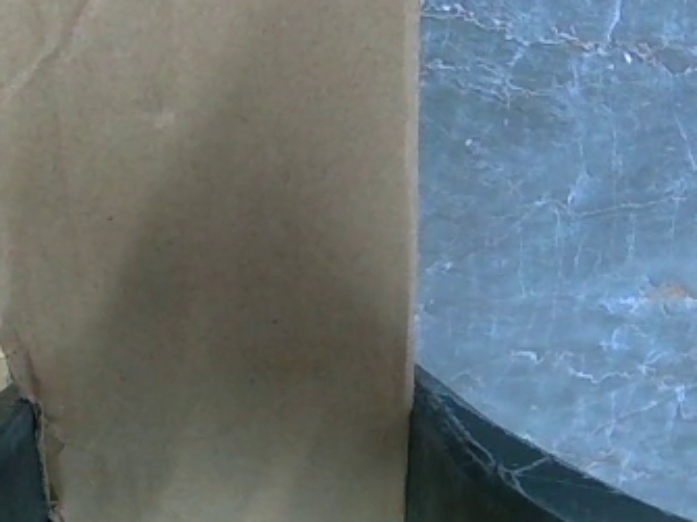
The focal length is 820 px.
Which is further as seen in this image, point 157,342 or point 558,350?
point 558,350

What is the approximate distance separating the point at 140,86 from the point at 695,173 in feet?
0.981

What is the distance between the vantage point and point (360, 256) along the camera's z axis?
0.372 ft

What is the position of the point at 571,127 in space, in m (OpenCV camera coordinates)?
(0.083, -0.050, 0.323)

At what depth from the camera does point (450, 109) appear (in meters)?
0.304

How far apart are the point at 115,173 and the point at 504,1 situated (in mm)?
223

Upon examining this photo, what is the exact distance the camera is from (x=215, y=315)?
0.370ft

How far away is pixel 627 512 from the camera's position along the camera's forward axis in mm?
85

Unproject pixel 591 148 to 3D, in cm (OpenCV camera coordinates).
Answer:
(9.3, -4.3, 33.0)

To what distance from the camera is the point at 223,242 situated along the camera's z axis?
109 millimetres

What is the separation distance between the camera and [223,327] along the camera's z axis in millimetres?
114

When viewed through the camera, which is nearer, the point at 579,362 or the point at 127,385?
the point at 127,385

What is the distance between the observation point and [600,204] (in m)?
0.341

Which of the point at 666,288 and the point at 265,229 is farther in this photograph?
the point at 666,288

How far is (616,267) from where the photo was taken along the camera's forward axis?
35.6 centimetres

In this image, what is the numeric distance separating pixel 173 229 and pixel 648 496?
0.374 meters

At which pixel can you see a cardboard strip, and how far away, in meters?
(198, 204), 0.107 meters

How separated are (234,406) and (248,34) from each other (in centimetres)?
5.3
